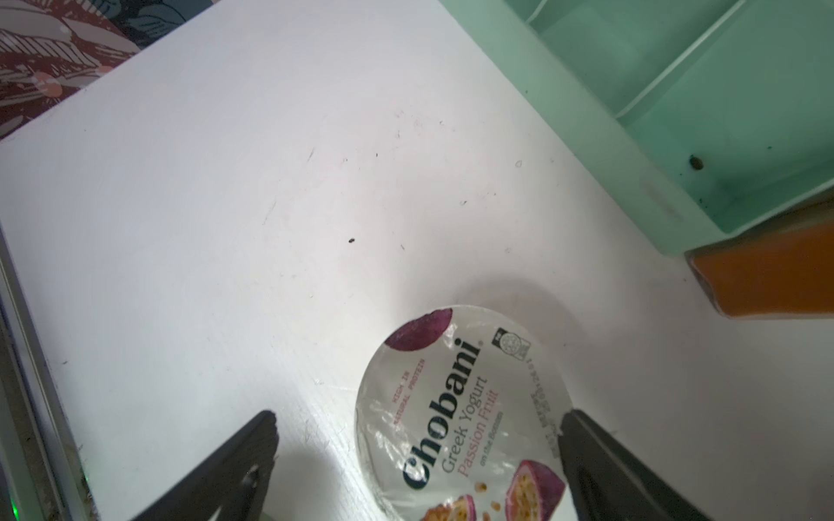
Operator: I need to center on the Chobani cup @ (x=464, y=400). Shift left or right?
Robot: Relative to the gripper, the Chobani cup @ (x=464, y=400) is on the right.
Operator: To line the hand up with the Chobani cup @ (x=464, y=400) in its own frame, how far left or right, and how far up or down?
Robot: In the gripper's own frame, pointing the fingers straight at the Chobani cup @ (x=464, y=400) calls for a shift of 2.1 cm to the right and 2.5 cm down.
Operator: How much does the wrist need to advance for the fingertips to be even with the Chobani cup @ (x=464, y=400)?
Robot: The forward distance from the fingertips along the approach axis to the Chobani cup @ (x=464, y=400) is 2.9 cm.
